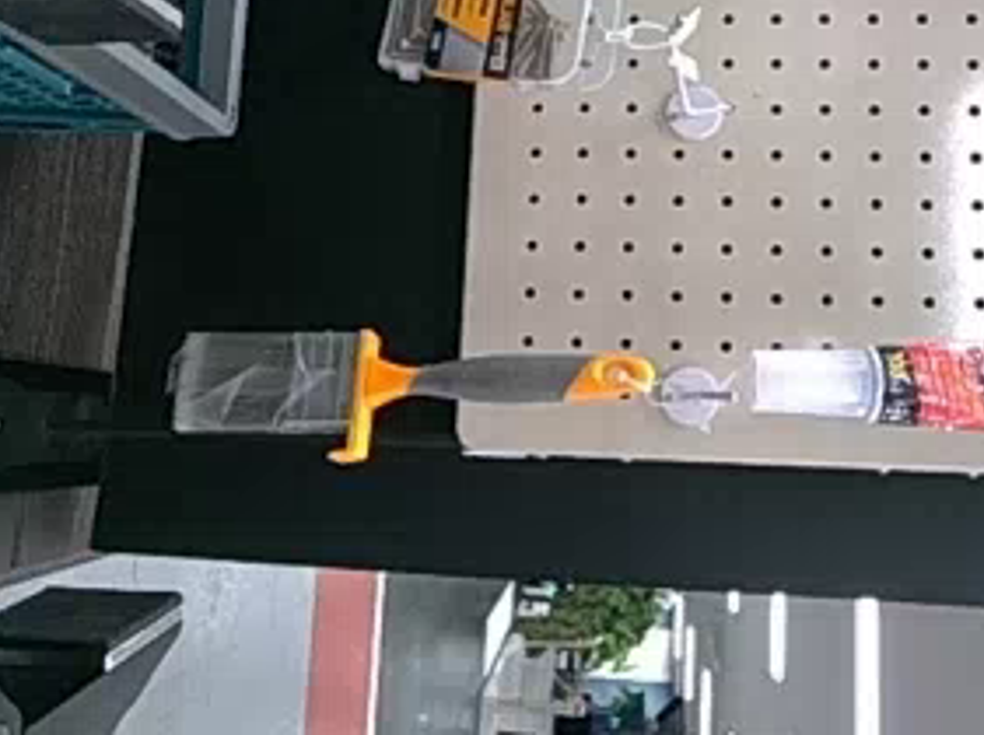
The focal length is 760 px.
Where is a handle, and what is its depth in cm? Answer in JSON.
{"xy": [534, 376], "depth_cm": 35.7}
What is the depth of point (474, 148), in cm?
47.4
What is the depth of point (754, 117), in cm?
45.9
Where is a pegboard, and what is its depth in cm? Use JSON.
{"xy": [908, 201], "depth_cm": 44.4}
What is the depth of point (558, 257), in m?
0.46
